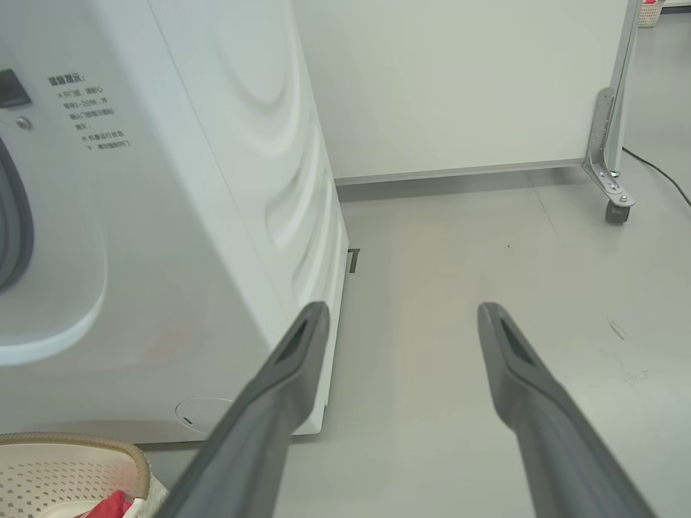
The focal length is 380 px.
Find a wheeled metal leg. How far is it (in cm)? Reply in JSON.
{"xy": [621, 200], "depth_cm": 75.7}
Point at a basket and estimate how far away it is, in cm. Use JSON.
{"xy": [25, 479], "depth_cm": 41.4}
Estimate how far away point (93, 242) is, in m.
0.284
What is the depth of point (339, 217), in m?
0.715
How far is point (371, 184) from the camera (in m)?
0.994
